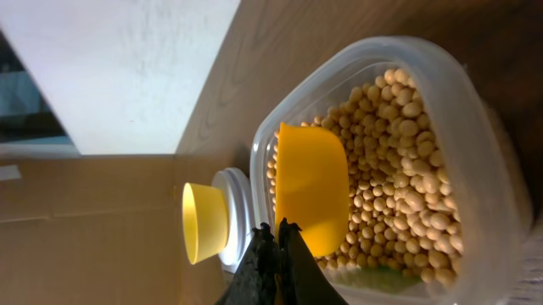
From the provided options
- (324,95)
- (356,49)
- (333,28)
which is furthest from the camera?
(333,28)

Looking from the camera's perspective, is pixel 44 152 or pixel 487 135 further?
pixel 44 152

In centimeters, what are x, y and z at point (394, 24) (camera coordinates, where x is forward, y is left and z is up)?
(18.5, -8.5, 8.6)

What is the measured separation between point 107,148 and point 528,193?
117.0 centimetres

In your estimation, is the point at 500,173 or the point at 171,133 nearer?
the point at 500,173

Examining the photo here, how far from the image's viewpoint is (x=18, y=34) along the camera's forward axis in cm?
46.3

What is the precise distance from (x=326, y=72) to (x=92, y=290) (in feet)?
3.84

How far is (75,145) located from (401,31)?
1.10 meters

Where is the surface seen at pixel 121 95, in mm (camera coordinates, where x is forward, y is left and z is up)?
(685, 368, 140)

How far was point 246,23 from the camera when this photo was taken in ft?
1.39

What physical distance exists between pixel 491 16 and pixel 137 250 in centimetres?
118.6

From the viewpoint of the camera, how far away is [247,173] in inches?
16.74

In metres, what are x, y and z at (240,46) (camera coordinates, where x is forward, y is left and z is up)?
(0.448, 0.046, 0.172)

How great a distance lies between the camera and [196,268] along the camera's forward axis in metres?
0.78

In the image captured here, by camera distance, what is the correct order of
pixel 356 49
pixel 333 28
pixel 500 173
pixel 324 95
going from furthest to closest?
pixel 333 28
pixel 324 95
pixel 356 49
pixel 500 173

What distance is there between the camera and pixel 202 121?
0.70m

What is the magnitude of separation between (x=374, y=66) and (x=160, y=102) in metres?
0.71

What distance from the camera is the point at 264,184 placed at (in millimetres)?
213

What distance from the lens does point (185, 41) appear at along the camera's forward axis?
1.732ft

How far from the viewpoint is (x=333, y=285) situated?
143mm

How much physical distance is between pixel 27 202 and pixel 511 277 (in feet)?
4.16

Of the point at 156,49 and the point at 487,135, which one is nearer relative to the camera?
the point at 487,135

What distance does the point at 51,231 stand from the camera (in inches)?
37.49
